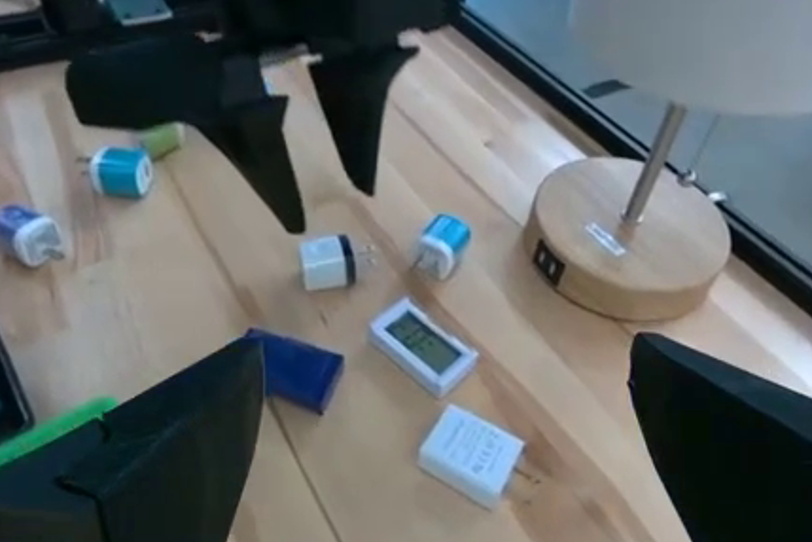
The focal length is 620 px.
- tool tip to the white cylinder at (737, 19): 23.9cm
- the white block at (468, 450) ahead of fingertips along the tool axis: 17.5cm
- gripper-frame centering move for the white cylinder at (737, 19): 13.3cm right, 6.2cm up
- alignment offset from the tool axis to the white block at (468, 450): 2.3cm right, 14.9cm down
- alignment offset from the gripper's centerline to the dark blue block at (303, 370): 6.9cm left, 12.7cm down
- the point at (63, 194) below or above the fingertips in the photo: above
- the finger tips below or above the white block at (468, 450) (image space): above
